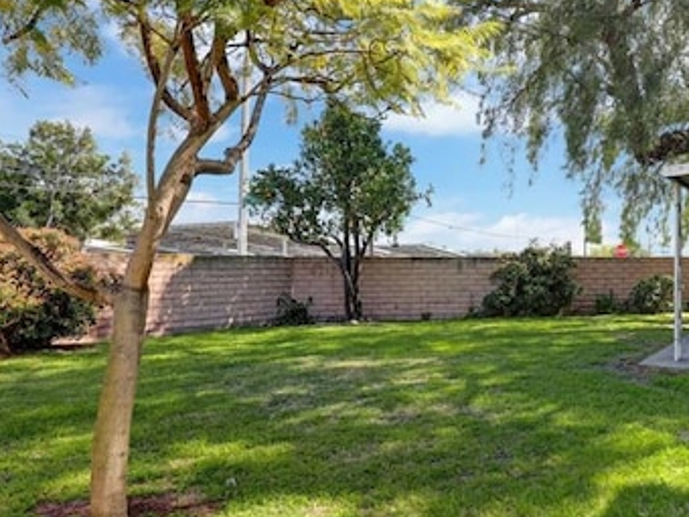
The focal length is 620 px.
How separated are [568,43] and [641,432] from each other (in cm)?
793

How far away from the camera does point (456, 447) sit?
4.15m

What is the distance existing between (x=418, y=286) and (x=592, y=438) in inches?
400

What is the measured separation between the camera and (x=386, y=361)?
7.63 meters

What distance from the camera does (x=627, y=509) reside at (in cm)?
289

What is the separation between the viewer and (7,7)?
3167 millimetres

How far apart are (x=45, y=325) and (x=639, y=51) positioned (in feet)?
32.3

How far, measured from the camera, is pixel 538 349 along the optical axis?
26.0 feet

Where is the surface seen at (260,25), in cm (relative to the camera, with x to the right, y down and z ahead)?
(-36, -107, 300)

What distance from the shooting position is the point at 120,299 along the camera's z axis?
3086 mm

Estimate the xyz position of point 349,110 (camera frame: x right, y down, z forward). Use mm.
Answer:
(63, -1021, 4374)

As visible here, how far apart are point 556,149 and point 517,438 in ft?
27.5

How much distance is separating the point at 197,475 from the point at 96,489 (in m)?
0.94

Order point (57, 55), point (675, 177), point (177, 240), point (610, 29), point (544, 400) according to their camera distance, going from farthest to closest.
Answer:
point (177, 240)
point (610, 29)
point (675, 177)
point (544, 400)
point (57, 55)

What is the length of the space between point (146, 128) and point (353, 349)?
5.96 metres

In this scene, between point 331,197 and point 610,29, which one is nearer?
point 610,29

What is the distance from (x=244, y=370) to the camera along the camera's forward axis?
750cm

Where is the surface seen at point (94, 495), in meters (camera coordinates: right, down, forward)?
(-1.12, 1.10, 3.12)

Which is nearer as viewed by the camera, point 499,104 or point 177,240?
point 499,104

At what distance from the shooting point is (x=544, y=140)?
37.6 feet

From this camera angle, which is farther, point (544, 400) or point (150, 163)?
point (544, 400)

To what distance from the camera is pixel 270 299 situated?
1377cm

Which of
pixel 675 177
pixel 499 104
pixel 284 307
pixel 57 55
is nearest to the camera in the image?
pixel 57 55
